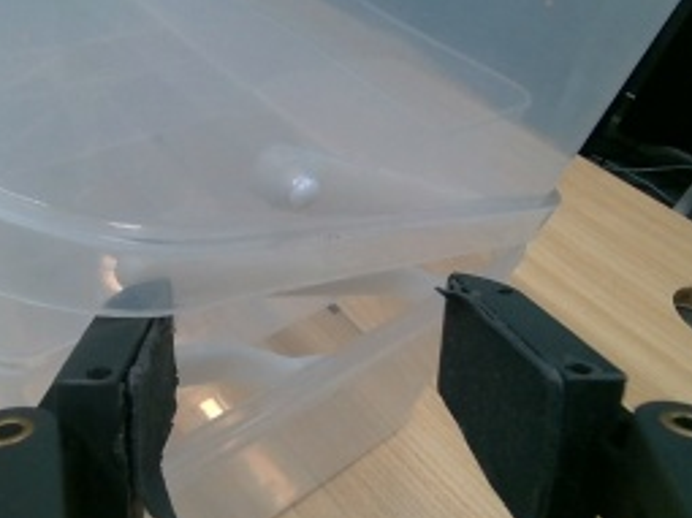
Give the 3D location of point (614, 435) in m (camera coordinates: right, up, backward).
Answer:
(0.032, -0.021, -0.075)

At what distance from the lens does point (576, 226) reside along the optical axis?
0.40 meters

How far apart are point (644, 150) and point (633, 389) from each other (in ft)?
5.87

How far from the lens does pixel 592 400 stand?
0.07 metres

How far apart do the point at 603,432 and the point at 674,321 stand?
312mm

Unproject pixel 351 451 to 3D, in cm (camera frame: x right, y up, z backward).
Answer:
(0.1, -7.2, -22.1)

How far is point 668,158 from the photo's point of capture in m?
1.87

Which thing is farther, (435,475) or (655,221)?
(655,221)

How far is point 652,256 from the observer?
39.2 centimetres

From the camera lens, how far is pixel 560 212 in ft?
1.33

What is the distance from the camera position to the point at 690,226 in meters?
0.43

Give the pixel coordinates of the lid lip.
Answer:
[131, 242]

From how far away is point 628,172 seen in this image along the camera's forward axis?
1.78 meters

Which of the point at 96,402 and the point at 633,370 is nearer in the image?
the point at 96,402

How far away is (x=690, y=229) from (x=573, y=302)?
140 mm

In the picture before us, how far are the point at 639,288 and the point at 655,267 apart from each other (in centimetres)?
3.0

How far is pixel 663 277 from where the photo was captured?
0.38 m
